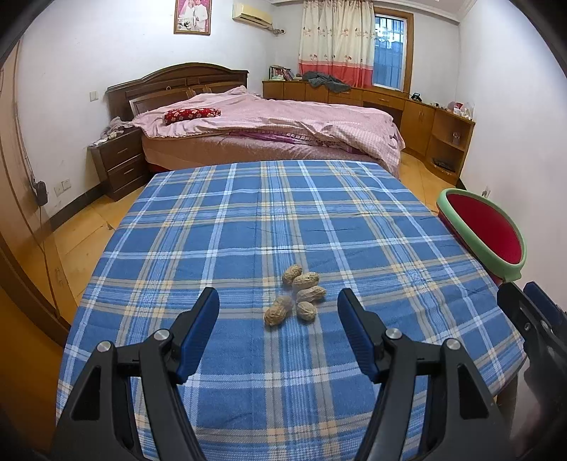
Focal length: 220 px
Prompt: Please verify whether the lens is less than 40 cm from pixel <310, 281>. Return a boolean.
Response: true

